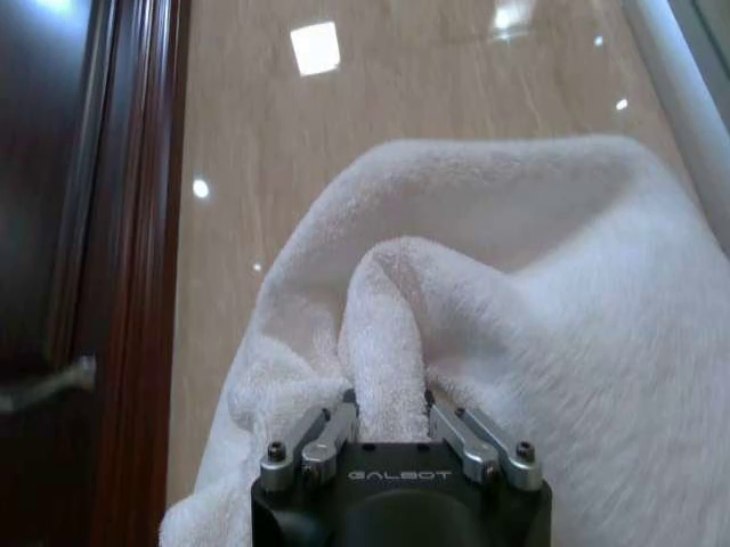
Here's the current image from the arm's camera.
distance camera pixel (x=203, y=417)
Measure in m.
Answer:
0.285m
